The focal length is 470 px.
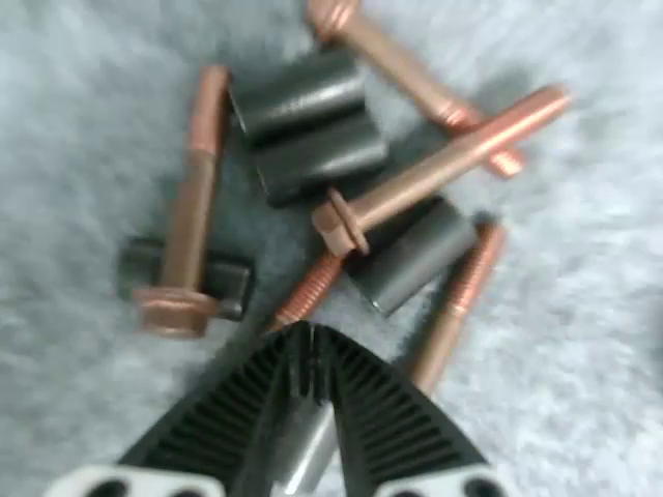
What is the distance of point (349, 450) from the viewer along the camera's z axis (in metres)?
0.089

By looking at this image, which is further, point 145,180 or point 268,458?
point 145,180

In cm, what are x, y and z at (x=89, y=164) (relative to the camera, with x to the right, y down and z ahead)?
(-7.2, -2.4, 13.2)

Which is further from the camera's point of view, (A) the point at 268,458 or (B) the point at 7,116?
(B) the point at 7,116

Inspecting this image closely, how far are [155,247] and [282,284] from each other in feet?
0.117

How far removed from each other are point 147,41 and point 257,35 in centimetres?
3.1

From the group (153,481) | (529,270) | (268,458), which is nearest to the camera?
(153,481)

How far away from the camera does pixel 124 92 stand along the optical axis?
133 mm

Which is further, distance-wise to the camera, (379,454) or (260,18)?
(260,18)

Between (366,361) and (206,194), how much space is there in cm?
5.8

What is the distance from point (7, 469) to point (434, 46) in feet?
0.569

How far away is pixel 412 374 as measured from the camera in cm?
13.5

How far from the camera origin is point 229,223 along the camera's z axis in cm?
13.5

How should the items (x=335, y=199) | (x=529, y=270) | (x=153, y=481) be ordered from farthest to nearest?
(x=529, y=270)
(x=335, y=199)
(x=153, y=481)

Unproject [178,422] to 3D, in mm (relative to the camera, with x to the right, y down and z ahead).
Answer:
(-31, 32, 87)

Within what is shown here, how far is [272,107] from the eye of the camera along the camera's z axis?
118 mm

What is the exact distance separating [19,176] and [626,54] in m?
0.180

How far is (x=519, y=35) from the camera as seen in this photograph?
139mm

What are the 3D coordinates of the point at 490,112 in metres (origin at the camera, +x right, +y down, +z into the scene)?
(0.043, -0.041, 0.139)

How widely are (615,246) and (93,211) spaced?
0.153 meters

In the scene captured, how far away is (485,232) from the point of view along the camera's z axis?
134mm

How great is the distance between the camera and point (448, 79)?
0.138 metres

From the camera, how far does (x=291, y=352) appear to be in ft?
0.373
